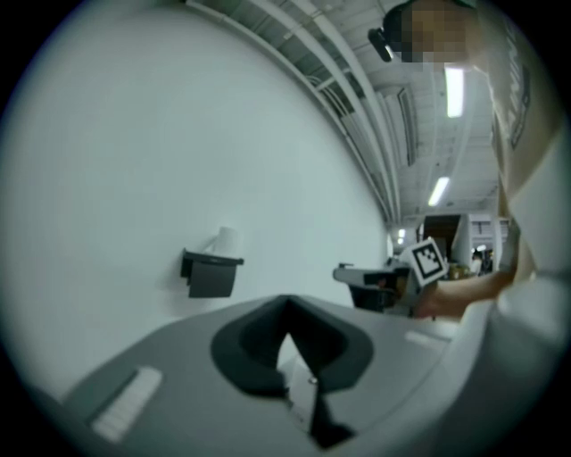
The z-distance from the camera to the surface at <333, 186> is 108.0 cm.
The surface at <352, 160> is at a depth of 159.4 cm.
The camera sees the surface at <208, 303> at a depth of 39.4 cm.
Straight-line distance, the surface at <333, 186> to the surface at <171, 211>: 109.9 cm.
